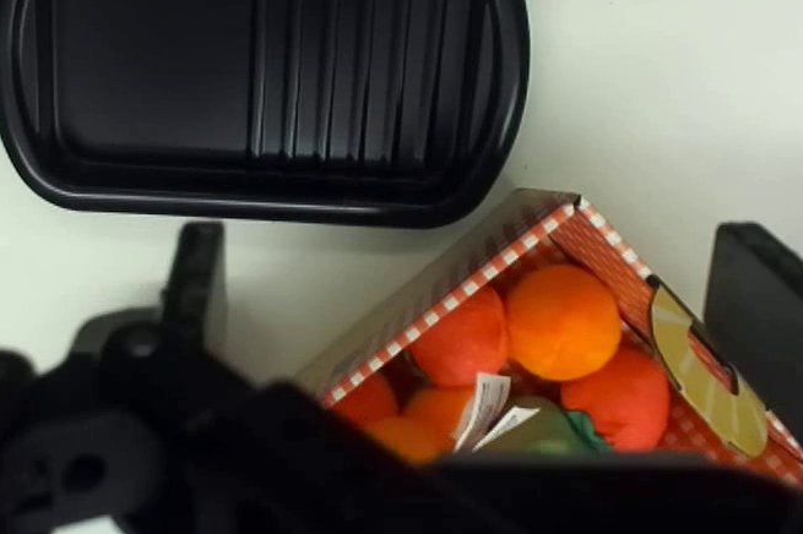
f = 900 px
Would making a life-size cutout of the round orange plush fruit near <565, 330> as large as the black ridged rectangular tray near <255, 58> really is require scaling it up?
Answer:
yes
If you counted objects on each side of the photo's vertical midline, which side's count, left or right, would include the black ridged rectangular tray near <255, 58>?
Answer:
left
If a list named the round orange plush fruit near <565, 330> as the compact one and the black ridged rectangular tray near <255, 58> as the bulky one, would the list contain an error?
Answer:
no
